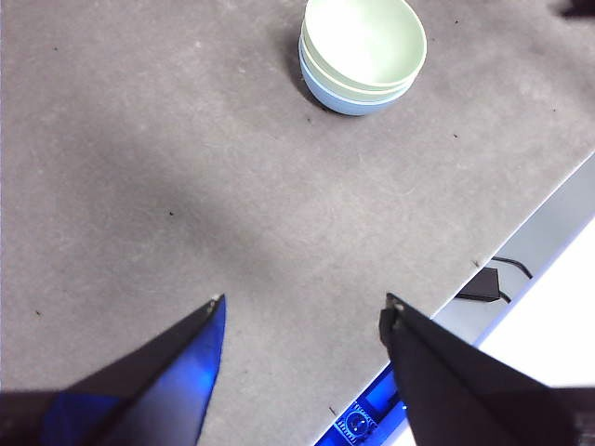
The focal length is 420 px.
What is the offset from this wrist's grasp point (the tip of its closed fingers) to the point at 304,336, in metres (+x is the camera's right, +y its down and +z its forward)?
(0.000, 0.084, 0.279)

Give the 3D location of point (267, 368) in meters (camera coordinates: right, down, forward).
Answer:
(-0.035, 0.136, 0.397)

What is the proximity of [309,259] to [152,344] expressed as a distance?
1.131ft

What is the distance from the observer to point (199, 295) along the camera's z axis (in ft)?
1.341

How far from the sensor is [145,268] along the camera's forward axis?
0.410 metres

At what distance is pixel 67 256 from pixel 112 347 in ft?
0.320

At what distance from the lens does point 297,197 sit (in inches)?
18.15

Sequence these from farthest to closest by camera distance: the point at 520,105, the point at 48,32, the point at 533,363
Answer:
1. the point at 520,105
2. the point at 48,32
3. the point at 533,363

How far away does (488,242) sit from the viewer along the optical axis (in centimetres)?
48.2

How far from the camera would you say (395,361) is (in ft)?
0.389

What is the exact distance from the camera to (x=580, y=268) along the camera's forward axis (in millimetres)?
487

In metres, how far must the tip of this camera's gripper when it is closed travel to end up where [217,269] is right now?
0.301

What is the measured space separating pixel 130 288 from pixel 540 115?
54.3 cm

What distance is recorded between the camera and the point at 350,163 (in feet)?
1.597

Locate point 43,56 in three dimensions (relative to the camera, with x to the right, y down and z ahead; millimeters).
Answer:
(-292, -188, 474)

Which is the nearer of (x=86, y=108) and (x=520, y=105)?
(x=86, y=108)

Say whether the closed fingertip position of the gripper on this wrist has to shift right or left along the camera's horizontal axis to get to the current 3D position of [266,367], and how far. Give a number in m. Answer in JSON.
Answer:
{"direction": "left", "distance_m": 0.036}

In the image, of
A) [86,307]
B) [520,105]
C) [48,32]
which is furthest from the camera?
[520,105]

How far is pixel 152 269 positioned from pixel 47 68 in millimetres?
264

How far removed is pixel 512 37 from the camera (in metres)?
0.605

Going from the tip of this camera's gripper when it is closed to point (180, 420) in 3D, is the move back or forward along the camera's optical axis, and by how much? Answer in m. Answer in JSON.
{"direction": "back", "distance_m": 0.036}

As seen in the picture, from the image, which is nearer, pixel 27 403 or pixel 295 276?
pixel 27 403

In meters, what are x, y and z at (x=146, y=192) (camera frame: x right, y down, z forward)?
(-0.163, -0.032, 0.437)

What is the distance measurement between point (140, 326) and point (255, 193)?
0.173 metres

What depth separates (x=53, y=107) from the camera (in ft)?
1.492

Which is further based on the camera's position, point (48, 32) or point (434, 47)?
point (434, 47)

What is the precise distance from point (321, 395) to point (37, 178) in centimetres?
35.1
